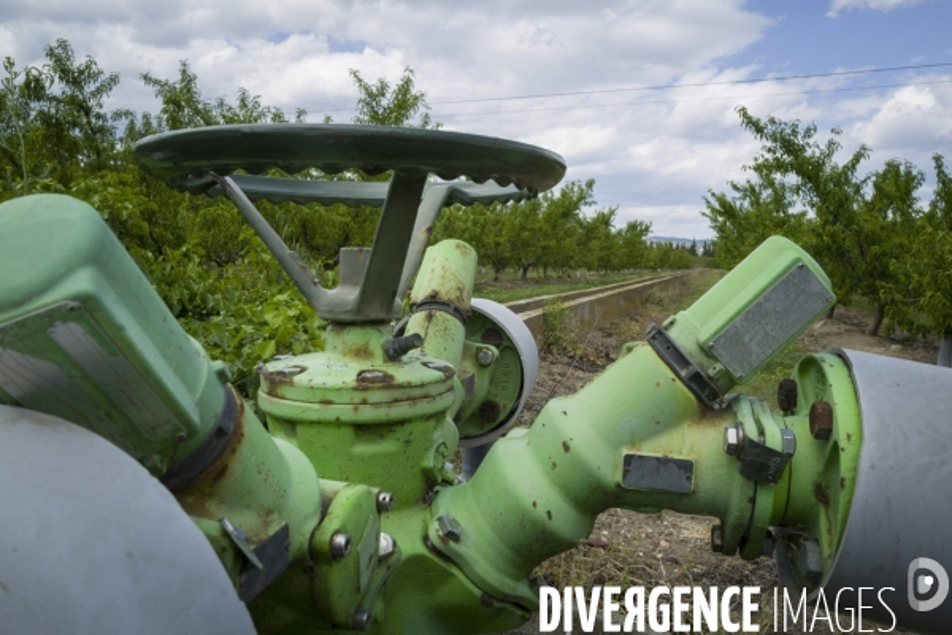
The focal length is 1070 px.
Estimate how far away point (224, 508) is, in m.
0.776
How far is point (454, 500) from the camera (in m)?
1.065
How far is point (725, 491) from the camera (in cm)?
94.2
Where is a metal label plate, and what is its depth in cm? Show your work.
Pixel: (770, 321)
Edge pixels: (721, 362), (819, 280)
Size in pixels = √((819 - 721)² + (362 - 280)²) = 128 px
True size ≈ 11.3 cm
Depth = focal length · true size / size in pixels = 1070 · 11.3 / 128 = 94.5 cm
